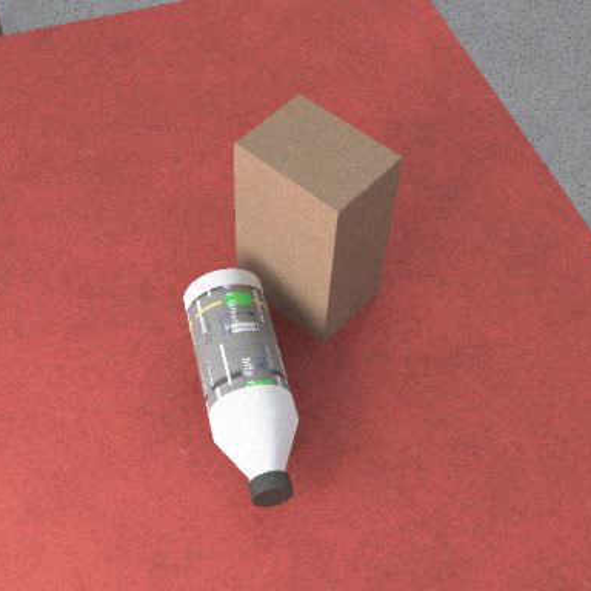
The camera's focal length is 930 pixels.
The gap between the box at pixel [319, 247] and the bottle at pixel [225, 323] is 0.3 inches.
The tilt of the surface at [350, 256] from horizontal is 90°.
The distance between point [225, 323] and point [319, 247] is 3.6 inches.
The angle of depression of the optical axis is 54°.
